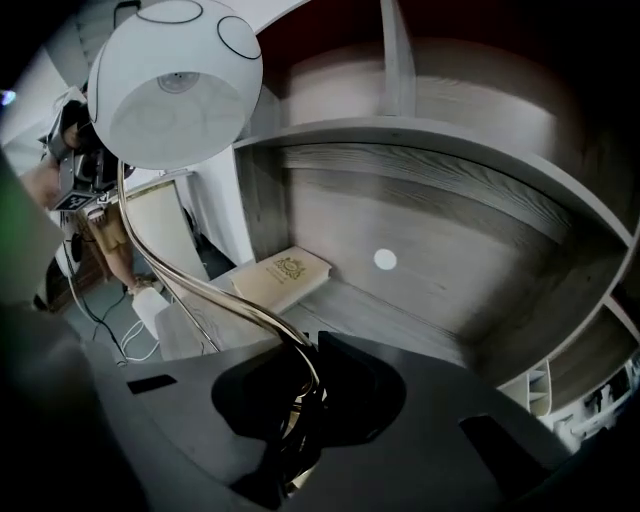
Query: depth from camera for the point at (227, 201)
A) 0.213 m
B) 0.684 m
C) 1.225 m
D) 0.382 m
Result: B
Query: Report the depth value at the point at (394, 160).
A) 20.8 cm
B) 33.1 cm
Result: A
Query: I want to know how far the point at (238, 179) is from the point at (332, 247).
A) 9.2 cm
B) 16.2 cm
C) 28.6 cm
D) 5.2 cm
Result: C
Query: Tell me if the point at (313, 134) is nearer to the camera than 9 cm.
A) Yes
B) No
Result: B
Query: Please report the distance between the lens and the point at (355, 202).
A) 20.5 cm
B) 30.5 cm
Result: B
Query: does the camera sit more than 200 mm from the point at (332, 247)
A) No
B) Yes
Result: B
